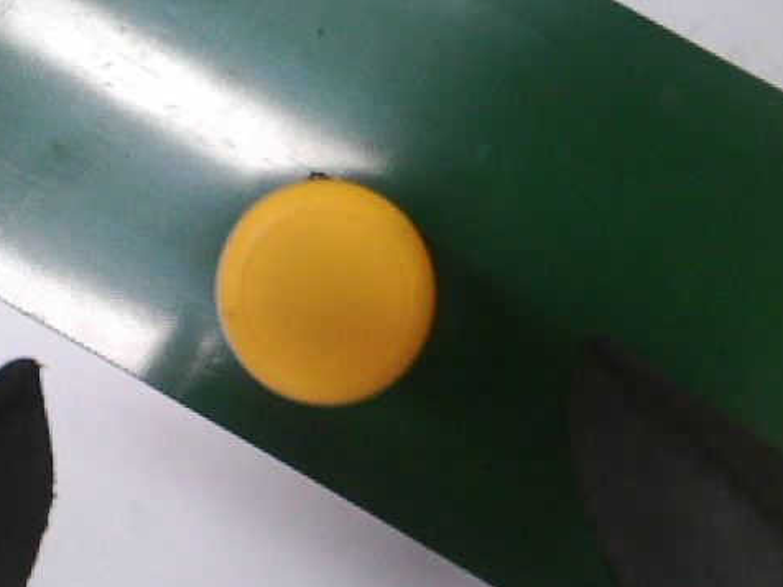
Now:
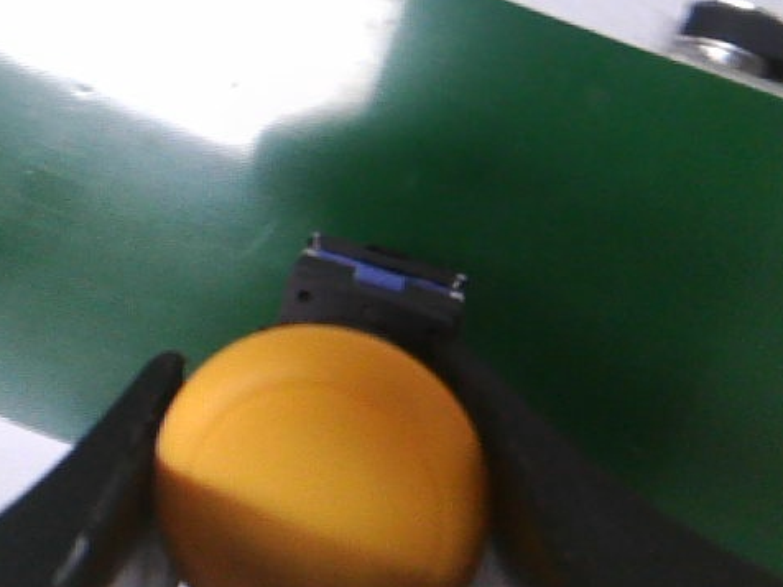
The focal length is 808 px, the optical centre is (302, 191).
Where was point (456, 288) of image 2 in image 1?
moved
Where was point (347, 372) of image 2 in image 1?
moved
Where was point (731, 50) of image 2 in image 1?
out of view
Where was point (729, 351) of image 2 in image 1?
out of view
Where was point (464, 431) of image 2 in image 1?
on the gripper
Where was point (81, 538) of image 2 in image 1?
on the gripper
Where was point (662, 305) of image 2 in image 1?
out of view
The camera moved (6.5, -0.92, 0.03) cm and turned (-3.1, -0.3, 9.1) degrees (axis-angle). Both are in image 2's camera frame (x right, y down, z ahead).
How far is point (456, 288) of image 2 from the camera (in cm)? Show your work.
Match in image 1: it moved, so can't triangulate
Depth ≈ 12.6 cm
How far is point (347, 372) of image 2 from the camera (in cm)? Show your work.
Match in image 1: it moved, so can't triangulate
Depth ≈ 9.0 cm
